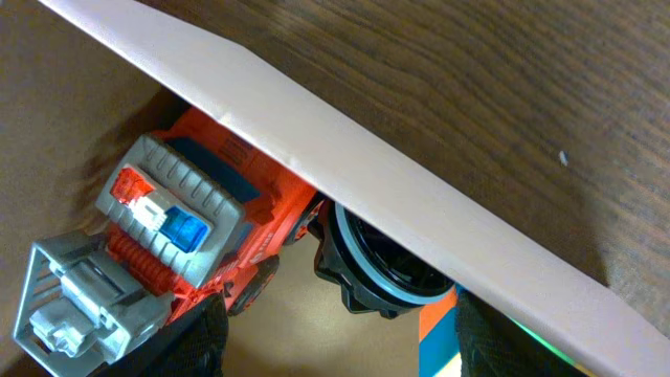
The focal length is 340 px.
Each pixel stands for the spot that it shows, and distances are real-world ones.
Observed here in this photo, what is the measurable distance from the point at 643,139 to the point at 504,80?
5.4 cm

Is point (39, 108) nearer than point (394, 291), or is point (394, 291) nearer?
point (39, 108)

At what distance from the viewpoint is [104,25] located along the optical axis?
0.190 ft

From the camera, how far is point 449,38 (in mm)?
133

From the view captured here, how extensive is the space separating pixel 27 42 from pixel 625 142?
0.618 ft

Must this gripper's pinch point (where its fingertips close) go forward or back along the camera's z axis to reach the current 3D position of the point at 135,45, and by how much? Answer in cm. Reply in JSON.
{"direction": "back", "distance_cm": 3.8}

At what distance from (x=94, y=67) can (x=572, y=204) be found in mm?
173

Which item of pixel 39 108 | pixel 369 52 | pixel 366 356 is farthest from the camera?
pixel 366 356

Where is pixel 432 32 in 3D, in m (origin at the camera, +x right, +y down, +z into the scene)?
(0.040, -0.061, 0.134)

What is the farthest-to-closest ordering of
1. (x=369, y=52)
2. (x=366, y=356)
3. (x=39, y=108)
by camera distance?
1. (x=366, y=356)
2. (x=369, y=52)
3. (x=39, y=108)

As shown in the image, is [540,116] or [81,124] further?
[540,116]

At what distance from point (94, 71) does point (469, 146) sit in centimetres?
13.3

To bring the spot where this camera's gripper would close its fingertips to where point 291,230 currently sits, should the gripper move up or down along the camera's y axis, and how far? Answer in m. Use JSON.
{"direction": "up", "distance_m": 0.018}

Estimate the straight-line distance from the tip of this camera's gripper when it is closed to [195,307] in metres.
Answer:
0.036

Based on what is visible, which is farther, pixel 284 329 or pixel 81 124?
pixel 284 329

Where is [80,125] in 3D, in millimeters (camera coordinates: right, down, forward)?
(-77, -19, 103)

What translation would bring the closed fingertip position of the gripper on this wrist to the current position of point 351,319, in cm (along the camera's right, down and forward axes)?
(1.0, 3.0, 7.0)

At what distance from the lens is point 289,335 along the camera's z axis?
17.4 centimetres

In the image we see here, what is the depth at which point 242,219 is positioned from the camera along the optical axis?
0.098m

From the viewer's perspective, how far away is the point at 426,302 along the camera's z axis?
0.392 feet

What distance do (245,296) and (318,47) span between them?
0.363 feet

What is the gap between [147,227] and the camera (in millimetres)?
95

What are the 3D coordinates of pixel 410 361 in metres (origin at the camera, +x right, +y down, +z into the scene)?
(0.038, 0.083, 0.161)

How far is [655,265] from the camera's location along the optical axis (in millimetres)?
131

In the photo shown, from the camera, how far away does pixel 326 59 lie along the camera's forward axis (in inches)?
5.70

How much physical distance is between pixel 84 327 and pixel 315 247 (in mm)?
92

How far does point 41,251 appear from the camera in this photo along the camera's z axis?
93 mm
